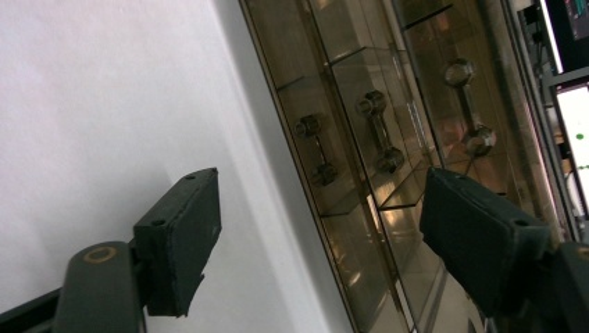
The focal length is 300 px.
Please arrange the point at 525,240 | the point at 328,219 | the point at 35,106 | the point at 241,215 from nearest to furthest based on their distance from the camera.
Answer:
the point at 525,240
the point at 35,106
the point at 241,215
the point at 328,219

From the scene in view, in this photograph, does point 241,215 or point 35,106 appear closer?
point 35,106

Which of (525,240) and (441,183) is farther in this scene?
(441,183)

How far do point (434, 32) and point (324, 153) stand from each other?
0.226ft

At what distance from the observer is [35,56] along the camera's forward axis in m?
0.085

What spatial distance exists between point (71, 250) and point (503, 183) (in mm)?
142

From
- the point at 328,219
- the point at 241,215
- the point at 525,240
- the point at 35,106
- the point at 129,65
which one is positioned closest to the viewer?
the point at 525,240

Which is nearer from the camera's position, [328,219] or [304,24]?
[304,24]

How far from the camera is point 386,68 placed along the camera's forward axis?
122 mm

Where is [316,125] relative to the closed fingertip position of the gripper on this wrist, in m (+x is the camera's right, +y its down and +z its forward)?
(0.002, -0.026, 0.035)

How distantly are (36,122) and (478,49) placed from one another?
138mm

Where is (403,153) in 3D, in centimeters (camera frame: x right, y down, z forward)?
(4.6, -0.5, 12.7)

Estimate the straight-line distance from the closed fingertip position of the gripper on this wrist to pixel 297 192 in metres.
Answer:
0.048

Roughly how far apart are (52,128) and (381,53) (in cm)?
11.5

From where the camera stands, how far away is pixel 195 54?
127 mm

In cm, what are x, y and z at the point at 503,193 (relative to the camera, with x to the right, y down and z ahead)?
(7.8, 1.0, 11.2)

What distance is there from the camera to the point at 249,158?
0.138m

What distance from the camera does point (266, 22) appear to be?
0.148 m

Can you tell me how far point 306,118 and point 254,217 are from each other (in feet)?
0.176

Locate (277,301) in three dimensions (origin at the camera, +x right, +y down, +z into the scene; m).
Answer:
(-0.007, 0.061, 0.134)

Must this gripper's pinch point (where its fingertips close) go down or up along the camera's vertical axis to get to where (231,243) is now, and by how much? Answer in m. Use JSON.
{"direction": "down", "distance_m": 0.025}

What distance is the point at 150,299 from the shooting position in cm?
6.6

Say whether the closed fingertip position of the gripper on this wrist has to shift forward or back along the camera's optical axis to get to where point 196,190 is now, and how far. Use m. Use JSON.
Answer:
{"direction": "back", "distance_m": 0.036}

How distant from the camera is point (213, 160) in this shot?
0.405 feet

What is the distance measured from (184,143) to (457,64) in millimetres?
101

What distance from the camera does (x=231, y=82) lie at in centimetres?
13.9

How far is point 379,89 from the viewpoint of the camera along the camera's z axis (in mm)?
126
